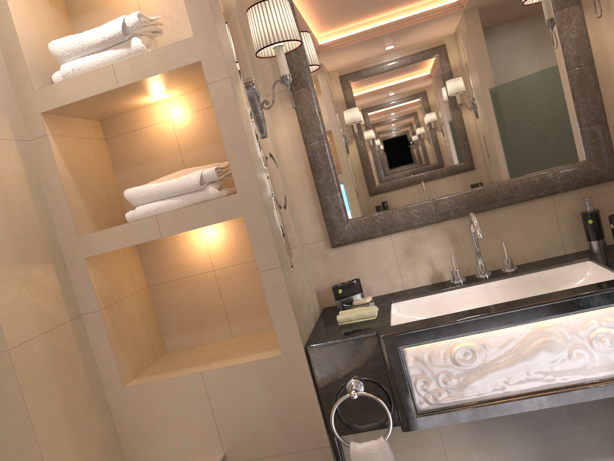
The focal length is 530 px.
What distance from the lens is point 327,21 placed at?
2.11 meters

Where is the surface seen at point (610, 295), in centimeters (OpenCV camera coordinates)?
(89, 19, 157)

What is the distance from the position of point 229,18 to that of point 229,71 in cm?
29

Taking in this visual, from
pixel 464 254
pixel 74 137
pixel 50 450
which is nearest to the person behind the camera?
pixel 50 450

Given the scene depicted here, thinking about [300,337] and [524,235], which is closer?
[300,337]

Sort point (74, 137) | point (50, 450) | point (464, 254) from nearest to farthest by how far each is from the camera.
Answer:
point (50, 450) → point (74, 137) → point (464, 254)

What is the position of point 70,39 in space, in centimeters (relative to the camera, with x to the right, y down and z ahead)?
(-81, -66, 183)

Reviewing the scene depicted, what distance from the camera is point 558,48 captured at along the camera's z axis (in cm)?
199

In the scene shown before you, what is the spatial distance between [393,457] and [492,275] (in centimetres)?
79

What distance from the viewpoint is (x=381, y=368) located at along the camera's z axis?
1756mm

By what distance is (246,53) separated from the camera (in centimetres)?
201

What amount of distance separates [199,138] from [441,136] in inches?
38.0

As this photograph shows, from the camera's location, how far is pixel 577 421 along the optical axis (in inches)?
82.0

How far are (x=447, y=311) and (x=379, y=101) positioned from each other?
2.84 ft

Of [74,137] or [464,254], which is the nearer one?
[74,137]

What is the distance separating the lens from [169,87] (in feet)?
6.45

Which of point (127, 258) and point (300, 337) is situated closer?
point (300, 337)

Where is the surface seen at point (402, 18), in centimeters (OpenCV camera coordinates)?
(37, -82, 206)

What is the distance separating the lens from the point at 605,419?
2.06 metres

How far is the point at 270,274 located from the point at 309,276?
1.37ft

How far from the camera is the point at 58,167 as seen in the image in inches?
73.3

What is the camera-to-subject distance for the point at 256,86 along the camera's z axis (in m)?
1.95

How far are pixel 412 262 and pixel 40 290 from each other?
138cm
